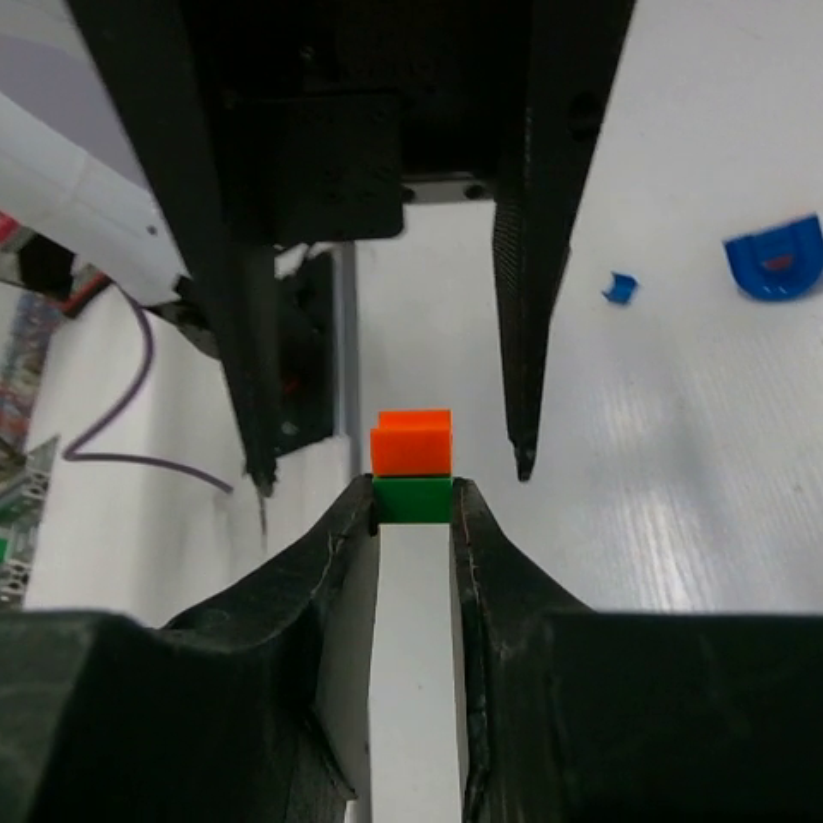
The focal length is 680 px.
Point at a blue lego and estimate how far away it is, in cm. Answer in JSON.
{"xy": [777, 264], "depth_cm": 35.7}
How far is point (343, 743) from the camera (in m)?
0.087
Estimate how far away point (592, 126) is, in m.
0.135
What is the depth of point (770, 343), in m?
0.359
